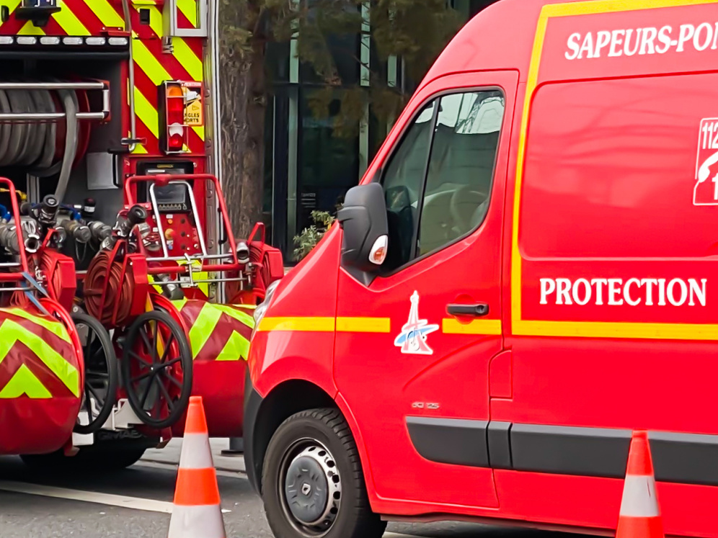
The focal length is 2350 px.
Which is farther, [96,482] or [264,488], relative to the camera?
[96,482]

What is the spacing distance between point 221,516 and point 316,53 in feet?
48.6

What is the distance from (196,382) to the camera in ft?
41.4

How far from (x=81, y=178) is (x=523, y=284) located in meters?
4.95

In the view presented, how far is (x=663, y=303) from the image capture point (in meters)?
8.65

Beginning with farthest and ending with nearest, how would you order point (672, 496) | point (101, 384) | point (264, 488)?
point (101, 384)
point (264, 488)
point (672, 496)

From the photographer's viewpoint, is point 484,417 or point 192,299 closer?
point 484,417

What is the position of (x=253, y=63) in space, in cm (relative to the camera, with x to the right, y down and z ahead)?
(-112, -218, 2493)

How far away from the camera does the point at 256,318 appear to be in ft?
37.3

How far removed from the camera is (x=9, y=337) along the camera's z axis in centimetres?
1191

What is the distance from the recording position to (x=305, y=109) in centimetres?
3506

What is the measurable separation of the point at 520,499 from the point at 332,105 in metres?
23.1

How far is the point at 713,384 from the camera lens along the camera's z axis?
848cm

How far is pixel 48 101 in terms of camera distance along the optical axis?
1320 centimetres

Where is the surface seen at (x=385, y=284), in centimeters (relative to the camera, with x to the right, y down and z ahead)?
(11, 6, 985)

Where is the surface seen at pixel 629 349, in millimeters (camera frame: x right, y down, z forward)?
(1017, 303, 8811)

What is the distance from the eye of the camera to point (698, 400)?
8.56 m

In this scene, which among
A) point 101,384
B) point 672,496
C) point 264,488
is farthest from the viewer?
point 101,384

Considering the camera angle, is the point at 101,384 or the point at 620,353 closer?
the point at 620,353

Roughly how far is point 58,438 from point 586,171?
4.18 m

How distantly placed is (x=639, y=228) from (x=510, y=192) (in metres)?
0.72

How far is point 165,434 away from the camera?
12.8m

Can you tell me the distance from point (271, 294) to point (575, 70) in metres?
2.15
